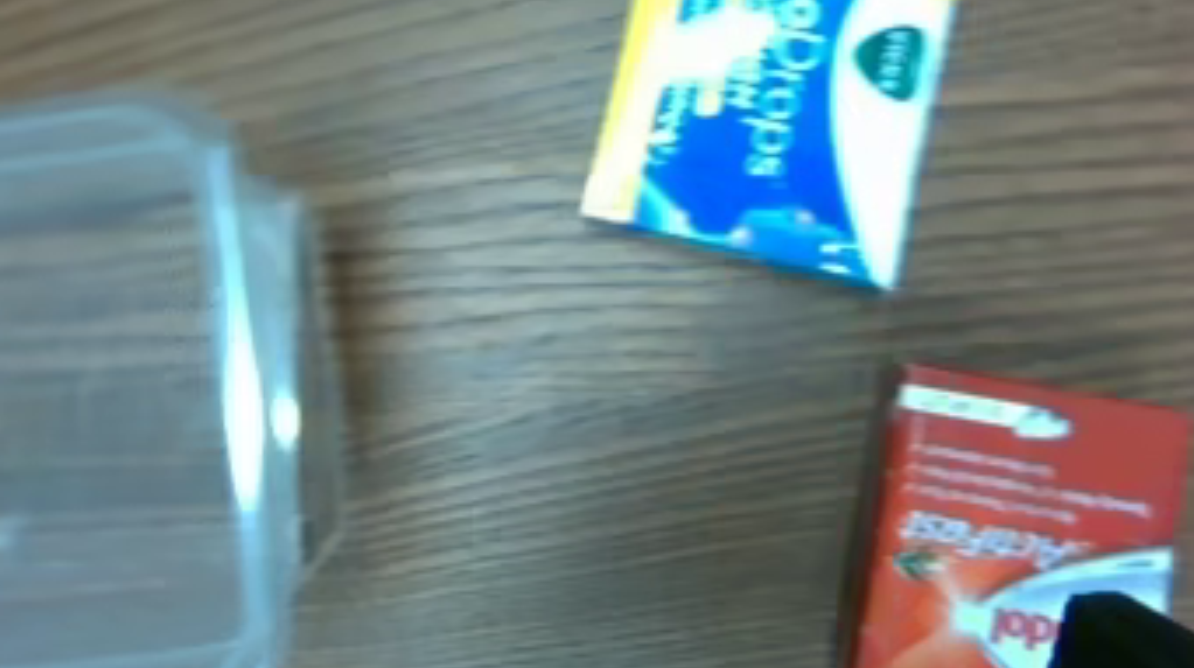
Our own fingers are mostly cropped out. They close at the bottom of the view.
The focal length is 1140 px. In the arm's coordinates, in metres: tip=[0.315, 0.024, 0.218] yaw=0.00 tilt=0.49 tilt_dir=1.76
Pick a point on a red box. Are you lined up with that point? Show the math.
Red box: at (1034, 473)
Going straight down, the gripper lands at: (576, 408)
Offset right in the image ≈ 0.114 m
Offset up in the image ≈ -0.011 m
Image right, in the arm's axes = (cos(yaw), sin(yaw)) = (cos(0.00), sin(0.00)) = (1.000, 0.000)
Image up, in the arm's axes = (-sin(yaw), cos(yaw)) = (0.000, 1.000)
Move = offset right × image right + offset up × image up = 0.114 × (1.000, 0.000) + (-0.011) × (0.000, 1.000) = (0.114, -0.011) m
Goal = tip + move = (0.315, 0.024) + (0.114, -0.011) = (0.429, 0.013) m
Length of the move = √(0.114² + (-0.011)²) = 0.115 m
Lined up (within 0.02 m)? 0.115 ≥ 0.02, so no
